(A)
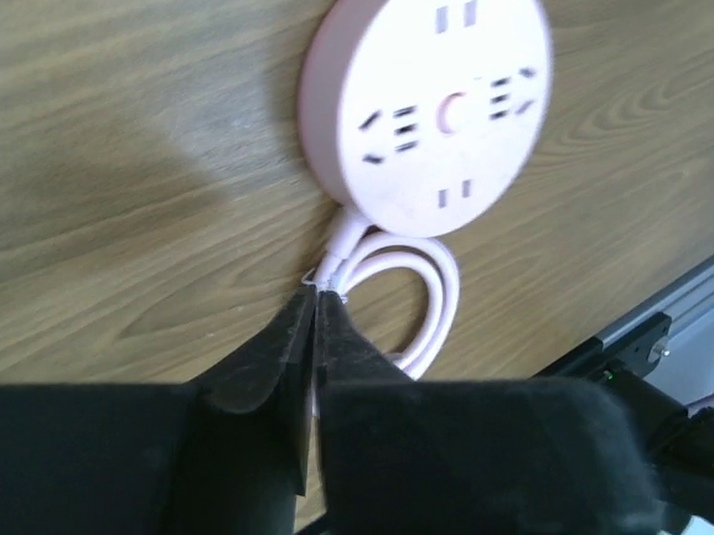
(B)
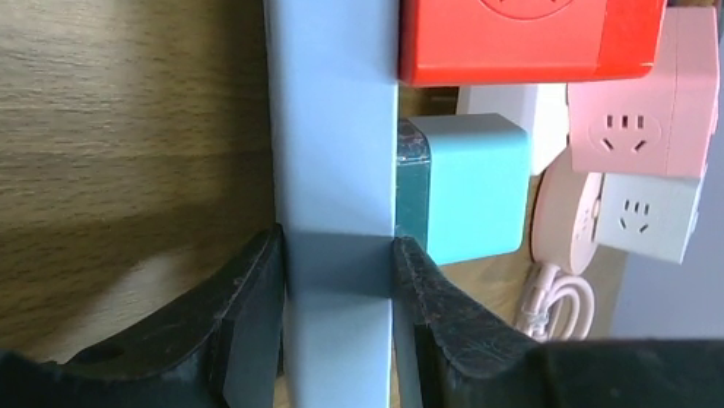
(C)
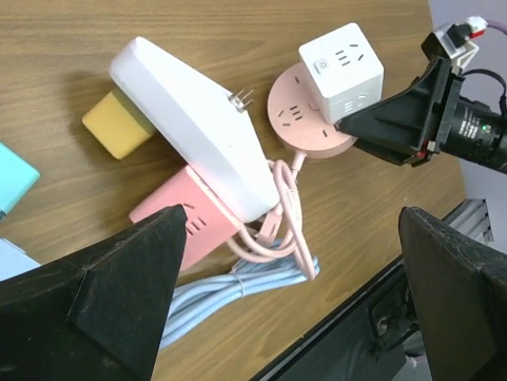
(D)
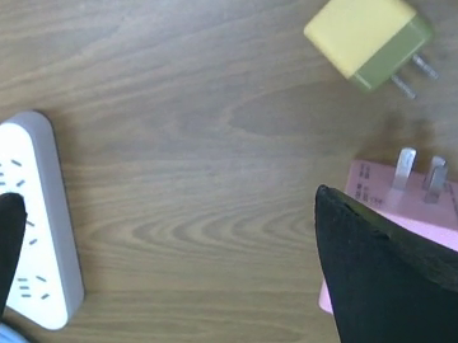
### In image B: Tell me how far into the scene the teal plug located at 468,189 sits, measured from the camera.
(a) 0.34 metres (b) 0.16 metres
b

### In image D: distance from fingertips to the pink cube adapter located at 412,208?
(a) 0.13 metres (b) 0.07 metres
a

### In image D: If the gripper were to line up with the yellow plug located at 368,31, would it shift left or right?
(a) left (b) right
b

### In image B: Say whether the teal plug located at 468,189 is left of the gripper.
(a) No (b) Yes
a

